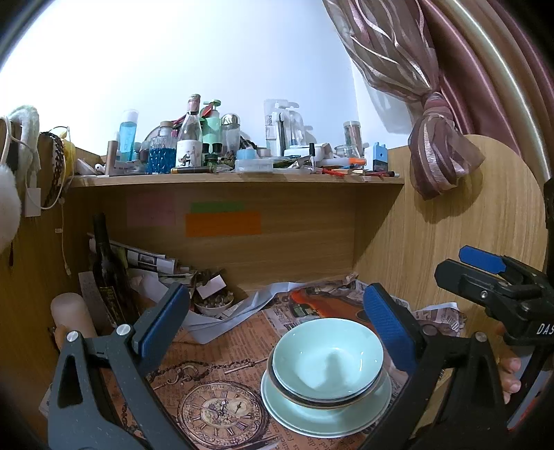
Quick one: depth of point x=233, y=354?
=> 34.2 cm
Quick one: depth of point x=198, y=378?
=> 26.5 cm
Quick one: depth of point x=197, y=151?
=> 34.6 cm
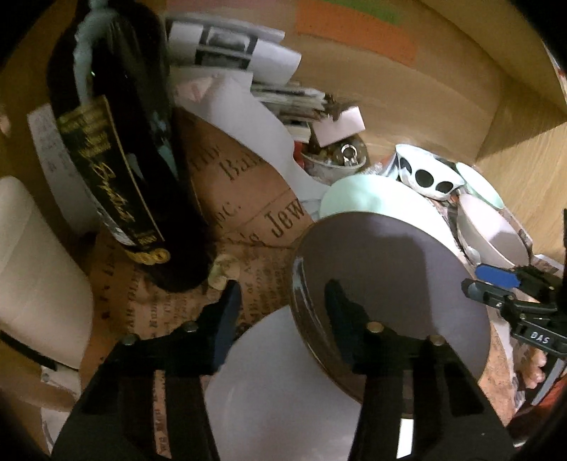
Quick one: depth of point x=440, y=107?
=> 28.4 cm
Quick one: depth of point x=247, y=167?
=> 16.2 cm
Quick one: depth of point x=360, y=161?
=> 27.0 cm
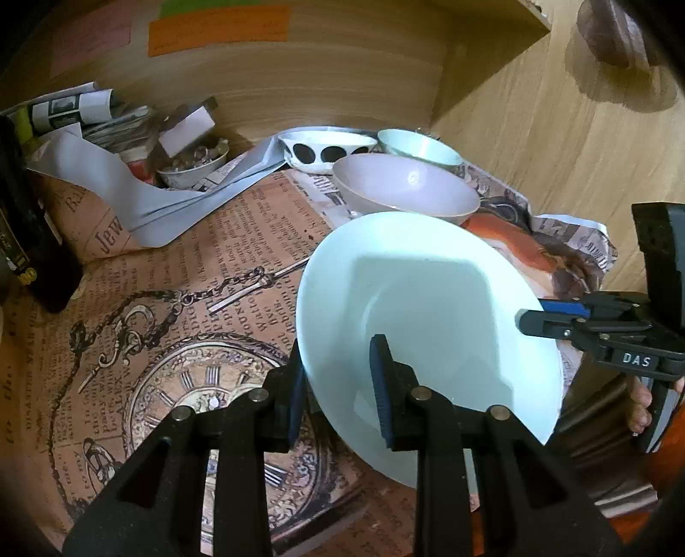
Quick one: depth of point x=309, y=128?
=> 38.0 cm
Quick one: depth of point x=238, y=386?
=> 13.9 cm
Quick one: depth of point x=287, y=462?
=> 11.2 cm
